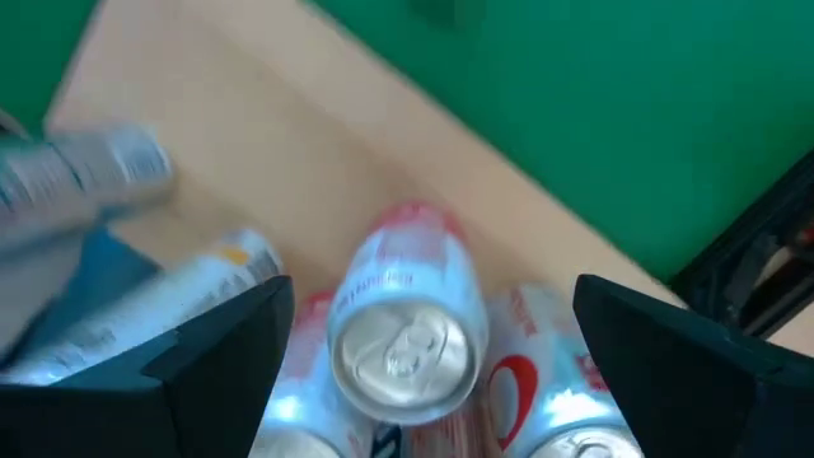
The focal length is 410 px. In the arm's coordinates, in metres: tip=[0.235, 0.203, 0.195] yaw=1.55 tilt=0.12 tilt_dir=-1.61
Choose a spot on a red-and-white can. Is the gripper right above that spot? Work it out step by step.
Red-and-white can: at (407, 333)
Going straight down, the gripper lands at: (454, 171)
Offset right in the picture: about -0.013 m
Offset up in the picture: about -0.031 m
Picture right, in the arm's axes = (cos(yaw), sin(yaw)) = (cos(1.55), sin(1.55)) = (0.021, 1.000)
Picture up, in the arm's axes = (-sin(yaw), cos(yaw)) = (-1.000, 0.021)
Move = offset right * picture right + offset up * picture up = -0.013 * (0.021, 1.000) + (-0.031) * (-1.000, 0.021) = (0.031, -0.014) m
Target = tip + move = (0.235, 0.203) + (0.031, -0.014) = (0.266, 0.189) m
Length of the move = sqrt(0.031^2 + (-0.014)^2) = 0.034 m
Lined up (within 0.02 m)? 0.034 >= 0.02, so no
